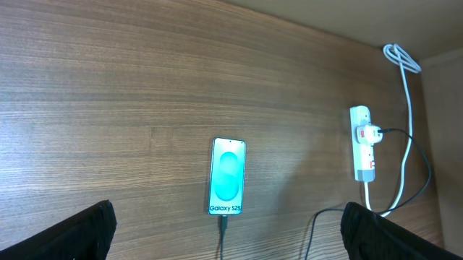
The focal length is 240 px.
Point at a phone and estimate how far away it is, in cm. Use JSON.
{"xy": [228, 149], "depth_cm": 46.2}
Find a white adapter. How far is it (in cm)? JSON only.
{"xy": [367, 136], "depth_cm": 59.4}
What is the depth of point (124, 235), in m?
0.370
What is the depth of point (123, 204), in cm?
37.5
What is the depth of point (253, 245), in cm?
46.8
